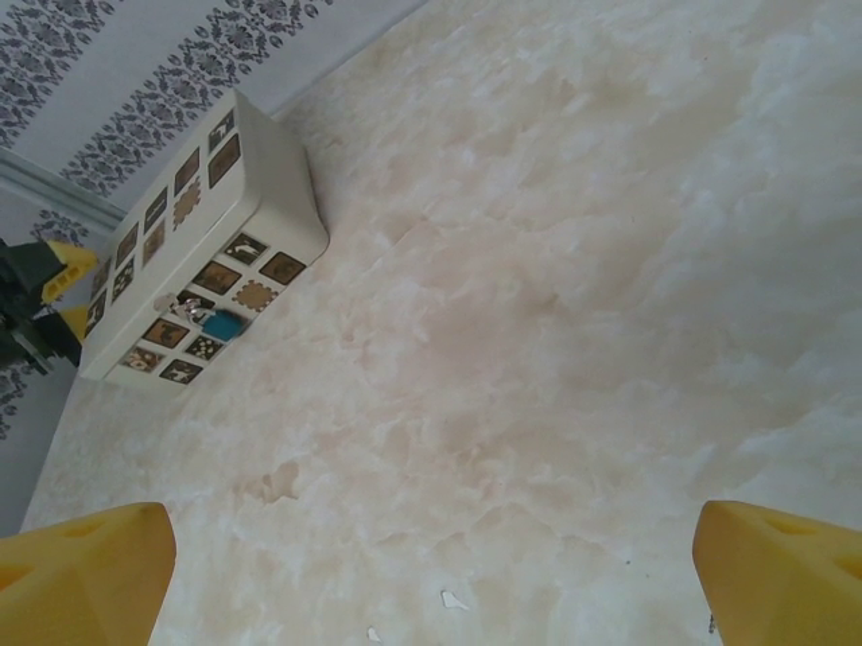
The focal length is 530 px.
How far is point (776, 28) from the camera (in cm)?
25.2
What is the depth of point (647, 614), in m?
0.197
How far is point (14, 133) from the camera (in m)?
0.733
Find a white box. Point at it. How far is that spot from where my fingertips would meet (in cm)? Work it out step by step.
Where the fingertips would meet: at (434, 528), depth ≈ 9.3 cm
White box: at (232, 211), depth ≈ 37.5 cm
Ahead = object depth - fingertip depth = 37.5 - 9.3 = 28.2 cm
Right of the fingertips ≈ -14.2 cm
Down from the fingertips ≈ -11.8 cm
Distance = √(ahead² + right² + down²) = √(28.2² + (-14.2)² + (-11.8)²) = 33.7 cm
